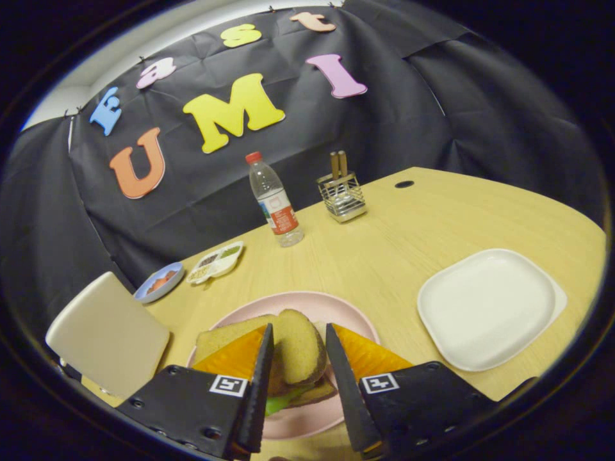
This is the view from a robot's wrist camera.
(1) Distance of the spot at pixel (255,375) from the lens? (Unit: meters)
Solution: The spot at pixel (255,375) sits about 0.073 meters away.
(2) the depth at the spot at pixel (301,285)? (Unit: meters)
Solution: It's 0.298 meters away.
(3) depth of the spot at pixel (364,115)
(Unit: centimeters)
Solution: Looks like 71.2 centimeters.
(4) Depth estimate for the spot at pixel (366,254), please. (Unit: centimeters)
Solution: 30.9 centimeters, roughly.
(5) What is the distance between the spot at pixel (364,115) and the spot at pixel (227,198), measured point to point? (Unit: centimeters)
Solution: My estimate is 68.7 centimeters.
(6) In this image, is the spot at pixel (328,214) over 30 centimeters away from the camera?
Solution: Yes.
